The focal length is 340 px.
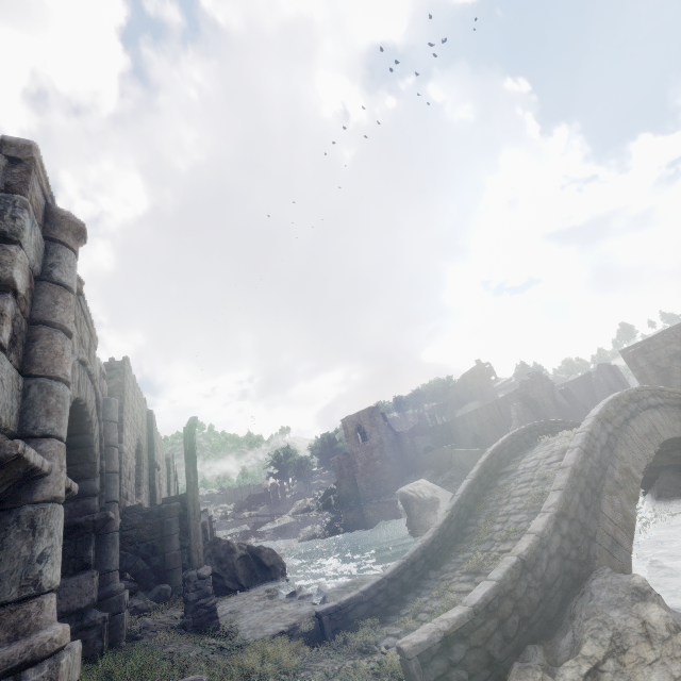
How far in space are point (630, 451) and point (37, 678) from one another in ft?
39.2

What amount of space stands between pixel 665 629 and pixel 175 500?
12844 millimetres

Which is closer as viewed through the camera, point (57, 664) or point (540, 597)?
point (57, 664)

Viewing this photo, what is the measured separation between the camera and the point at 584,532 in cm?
723

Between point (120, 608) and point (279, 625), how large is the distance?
349cm

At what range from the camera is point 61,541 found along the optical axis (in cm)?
330

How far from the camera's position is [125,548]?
36.3 feet

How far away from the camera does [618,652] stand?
4.61m

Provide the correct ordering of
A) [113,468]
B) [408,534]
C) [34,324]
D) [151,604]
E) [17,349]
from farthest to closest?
1. [408,534]
2. [151,604]
3. [113,468]
4. [34,324]
5. [17,349]

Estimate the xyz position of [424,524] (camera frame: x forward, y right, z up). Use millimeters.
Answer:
(26703, 6551, -14395)

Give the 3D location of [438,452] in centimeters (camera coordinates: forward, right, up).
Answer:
(4041, 1168, -1332)

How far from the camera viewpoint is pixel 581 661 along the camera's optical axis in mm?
4688

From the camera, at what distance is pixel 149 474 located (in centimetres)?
2014

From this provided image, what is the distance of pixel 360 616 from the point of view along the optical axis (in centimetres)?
815

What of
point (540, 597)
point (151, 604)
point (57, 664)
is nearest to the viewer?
point (57, 664)

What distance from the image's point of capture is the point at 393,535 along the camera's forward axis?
2606cm

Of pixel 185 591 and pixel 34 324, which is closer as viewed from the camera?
pixel 34 324

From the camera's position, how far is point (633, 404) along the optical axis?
10281 millimetres

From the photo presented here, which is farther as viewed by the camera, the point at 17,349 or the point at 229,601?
the point at 229,601

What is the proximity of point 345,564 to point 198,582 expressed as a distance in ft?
43.3

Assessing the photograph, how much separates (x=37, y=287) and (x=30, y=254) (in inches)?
15.9

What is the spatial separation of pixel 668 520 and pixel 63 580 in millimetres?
18107

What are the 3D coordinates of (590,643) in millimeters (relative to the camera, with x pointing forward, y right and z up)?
(4914, 3601, -4369)
